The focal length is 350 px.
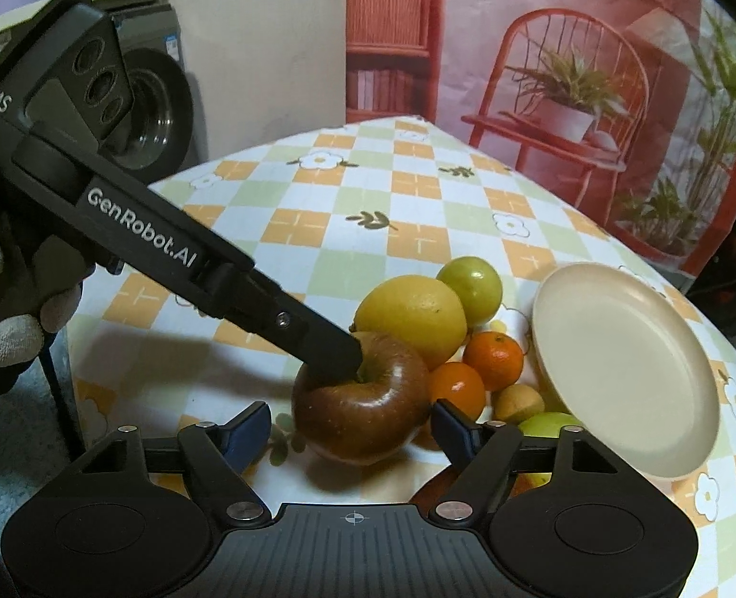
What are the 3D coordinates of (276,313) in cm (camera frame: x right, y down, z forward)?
(-2.6, 0.4, 9.9)

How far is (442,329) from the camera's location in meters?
0.180

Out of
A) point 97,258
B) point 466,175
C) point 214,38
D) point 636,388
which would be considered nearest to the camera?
point 97,258

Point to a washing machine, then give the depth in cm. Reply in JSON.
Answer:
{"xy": [148, 110], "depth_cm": 88.8}

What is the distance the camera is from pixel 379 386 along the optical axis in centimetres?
12.9

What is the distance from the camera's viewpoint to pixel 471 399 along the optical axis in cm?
17.1

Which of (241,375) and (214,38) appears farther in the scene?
(214,38)

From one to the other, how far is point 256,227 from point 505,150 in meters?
0.703

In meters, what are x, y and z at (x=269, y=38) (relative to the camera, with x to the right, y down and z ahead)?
(-0.297, -0.836, 0.875)

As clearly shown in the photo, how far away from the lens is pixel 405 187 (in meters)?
0.377

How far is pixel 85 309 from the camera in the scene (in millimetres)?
231

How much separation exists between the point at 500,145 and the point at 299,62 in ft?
2.194

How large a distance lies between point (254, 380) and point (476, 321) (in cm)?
14.1

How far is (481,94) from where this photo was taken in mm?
685

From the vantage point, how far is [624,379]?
209 millimetres

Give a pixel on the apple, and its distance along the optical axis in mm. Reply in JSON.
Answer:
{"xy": [367, 410], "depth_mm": 123}

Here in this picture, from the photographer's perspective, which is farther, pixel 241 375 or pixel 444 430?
pixel 241 375

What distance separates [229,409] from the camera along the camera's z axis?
0.610 ft

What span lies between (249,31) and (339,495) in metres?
1.242
